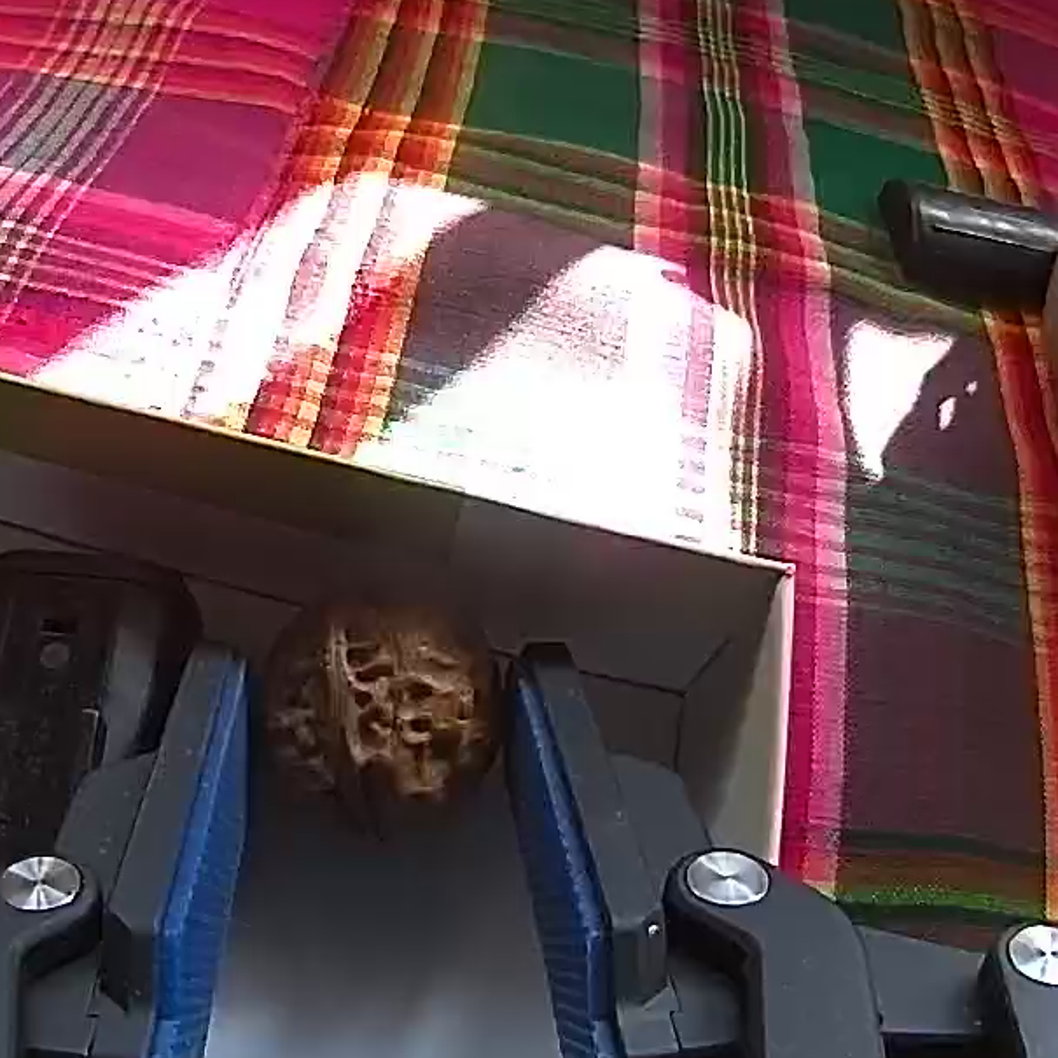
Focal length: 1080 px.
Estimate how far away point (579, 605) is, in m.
0.124
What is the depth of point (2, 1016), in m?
0.063
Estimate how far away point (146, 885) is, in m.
0.079
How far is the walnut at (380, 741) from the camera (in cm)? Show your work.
Real size: about 2.4 cm
Edge pixels: (380, 604), (380, 826)
Apparent size = 826 - 604 = 222 px
Distance from the camera = focal length * real size / apparent size = 1080 * 2.4 / 222 = 11.7 cm
